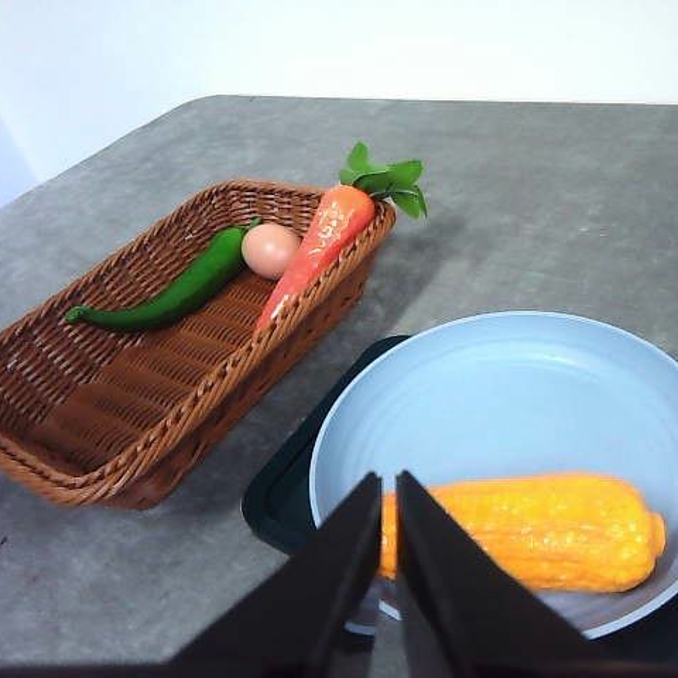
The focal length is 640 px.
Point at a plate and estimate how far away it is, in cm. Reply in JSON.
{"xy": [530, 397], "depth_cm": 36.0}
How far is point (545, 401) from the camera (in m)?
0.355
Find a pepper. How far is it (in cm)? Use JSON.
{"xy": [170, 290], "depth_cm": 47.2}
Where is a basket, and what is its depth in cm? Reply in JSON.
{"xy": [136, 383], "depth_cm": 44.3}
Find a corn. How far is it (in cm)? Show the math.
Location: (530, 530)
Edge pixels: (546, 473), (546, 588)
Span in pixels = 588 − 473 = 115 px
Actual span ≈ 4.5 cm
Depth = focal length × actual span ÷ span in pixels = 640 × 4.5 ÷ 115 = 25.0 cm
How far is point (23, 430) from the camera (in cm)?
42.1
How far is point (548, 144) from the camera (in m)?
0.618
